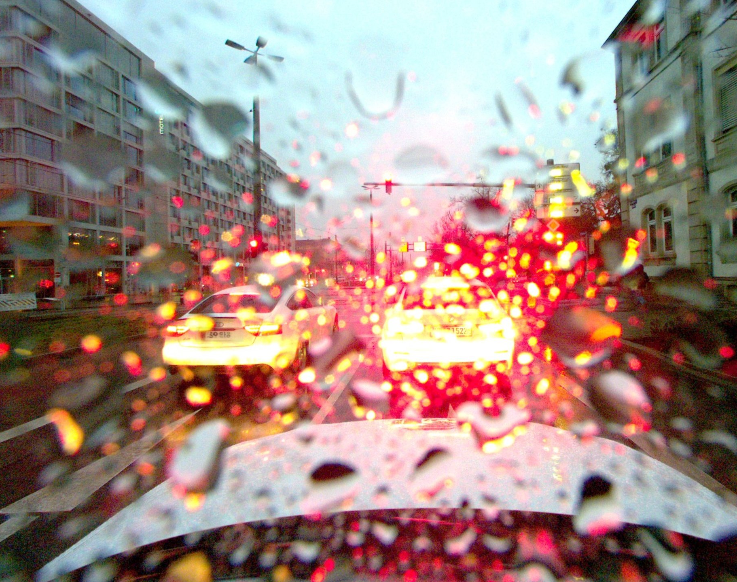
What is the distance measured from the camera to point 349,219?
1931 inches

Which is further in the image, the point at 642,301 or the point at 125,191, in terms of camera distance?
the point at 125,191

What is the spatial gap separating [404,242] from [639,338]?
61768 millimetres

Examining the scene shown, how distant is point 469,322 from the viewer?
4.90 metres

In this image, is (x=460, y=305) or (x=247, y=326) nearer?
(x=460, y=305)

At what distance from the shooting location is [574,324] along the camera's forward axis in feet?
32.1

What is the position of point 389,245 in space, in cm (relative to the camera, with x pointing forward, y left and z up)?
(6928, -410, 810)

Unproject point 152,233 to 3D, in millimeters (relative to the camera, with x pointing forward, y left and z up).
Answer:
(62909, 31805, 8611)

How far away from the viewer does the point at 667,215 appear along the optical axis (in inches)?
545

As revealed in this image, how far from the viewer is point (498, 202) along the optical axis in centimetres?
1603

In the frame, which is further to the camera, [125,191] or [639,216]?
[125,191]

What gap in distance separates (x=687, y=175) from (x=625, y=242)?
310cm

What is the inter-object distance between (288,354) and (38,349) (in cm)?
649

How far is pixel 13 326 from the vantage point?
1616cm

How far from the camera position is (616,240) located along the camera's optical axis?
14.4 metres

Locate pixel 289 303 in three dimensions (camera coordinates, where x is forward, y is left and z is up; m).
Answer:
(5.93, 1.11, -0.16)

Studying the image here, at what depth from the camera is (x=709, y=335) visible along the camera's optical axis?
18.5 ft

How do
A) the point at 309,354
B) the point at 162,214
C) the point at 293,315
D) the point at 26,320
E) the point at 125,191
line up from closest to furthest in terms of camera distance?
1. the point at 293,315
2. the point at 309,354
3. the point at 26,320
4. the point at 125,191
5. the point at 162,214

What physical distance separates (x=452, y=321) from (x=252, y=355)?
8.67 feet

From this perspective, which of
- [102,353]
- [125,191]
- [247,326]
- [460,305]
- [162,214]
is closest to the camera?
[460,305]

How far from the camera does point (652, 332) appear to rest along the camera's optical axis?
7246mm

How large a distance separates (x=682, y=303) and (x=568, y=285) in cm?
2208

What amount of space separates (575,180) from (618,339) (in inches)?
378
